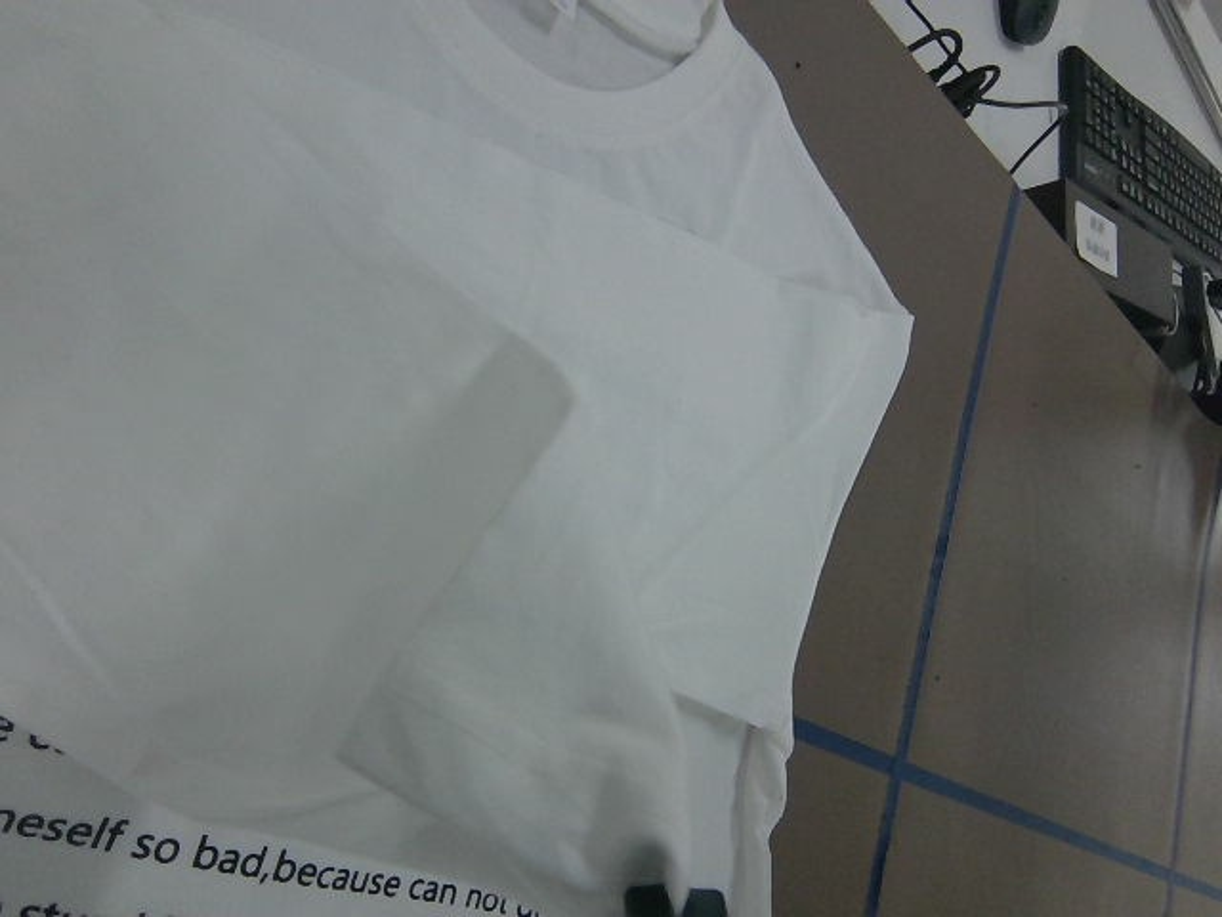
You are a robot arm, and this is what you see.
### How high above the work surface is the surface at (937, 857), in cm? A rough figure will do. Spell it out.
zero centimetres

